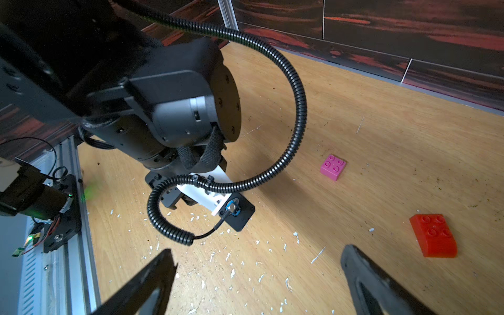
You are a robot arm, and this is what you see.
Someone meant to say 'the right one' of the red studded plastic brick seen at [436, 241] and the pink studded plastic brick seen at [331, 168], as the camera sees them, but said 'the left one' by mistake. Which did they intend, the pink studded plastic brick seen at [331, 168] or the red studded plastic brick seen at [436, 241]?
the red studded plastic brick
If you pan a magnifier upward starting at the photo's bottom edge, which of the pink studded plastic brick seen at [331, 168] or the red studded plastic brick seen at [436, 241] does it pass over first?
the red studded plastic brick
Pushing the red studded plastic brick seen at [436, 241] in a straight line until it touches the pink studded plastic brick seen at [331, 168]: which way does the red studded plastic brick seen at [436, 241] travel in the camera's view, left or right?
left
